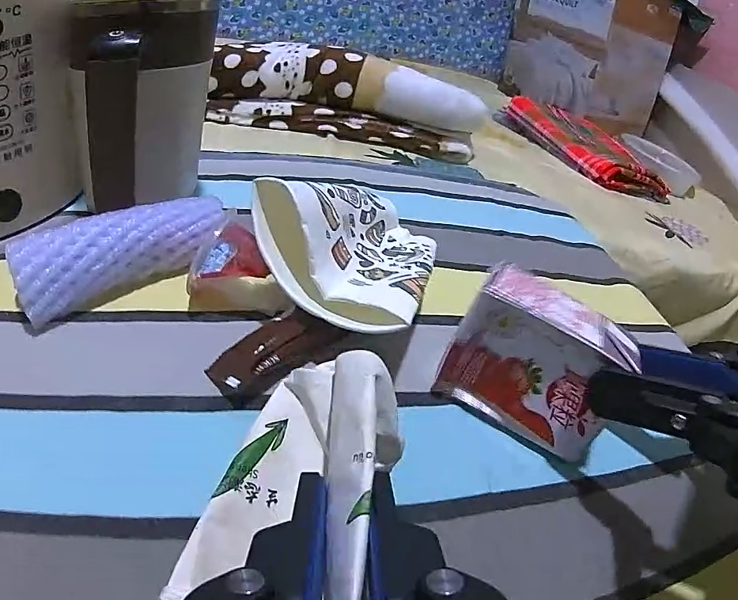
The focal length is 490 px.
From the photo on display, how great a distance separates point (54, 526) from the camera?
11.7cm

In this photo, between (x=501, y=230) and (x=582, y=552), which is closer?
(x=582, y=552)

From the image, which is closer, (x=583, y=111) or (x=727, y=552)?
(x=727, y=552)

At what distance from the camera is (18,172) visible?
22.1 cm

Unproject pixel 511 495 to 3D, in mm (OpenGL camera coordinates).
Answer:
(55, -72, -168)

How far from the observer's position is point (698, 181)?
1.05 m

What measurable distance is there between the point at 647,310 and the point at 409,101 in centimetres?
48.2

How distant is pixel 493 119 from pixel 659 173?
0.44 m

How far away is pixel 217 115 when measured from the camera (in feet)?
2.11

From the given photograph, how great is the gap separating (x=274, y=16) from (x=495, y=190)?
1.08 m

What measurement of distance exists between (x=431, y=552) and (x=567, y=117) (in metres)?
1.19

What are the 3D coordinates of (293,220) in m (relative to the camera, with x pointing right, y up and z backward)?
(-0.031, 0.033, -0.196)

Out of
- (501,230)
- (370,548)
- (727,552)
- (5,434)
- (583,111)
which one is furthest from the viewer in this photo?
(583,111)

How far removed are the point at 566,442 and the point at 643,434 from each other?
6.4cm

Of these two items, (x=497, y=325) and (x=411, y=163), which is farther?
(x=411, y=163)

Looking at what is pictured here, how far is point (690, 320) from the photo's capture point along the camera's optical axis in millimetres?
733

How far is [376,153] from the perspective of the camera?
0.66 metres

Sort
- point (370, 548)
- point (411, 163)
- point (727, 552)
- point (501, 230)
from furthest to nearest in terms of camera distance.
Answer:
point (411, 163), point (501, 230), point (727, 552), point (370, 548)

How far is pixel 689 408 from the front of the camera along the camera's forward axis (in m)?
0.13

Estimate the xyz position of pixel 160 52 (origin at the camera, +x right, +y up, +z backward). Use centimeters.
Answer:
(-10.0, 12.7, -20.5)

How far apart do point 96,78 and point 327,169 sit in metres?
0.22

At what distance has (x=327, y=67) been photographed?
2.145 feet

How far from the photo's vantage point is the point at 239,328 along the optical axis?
21.0cm
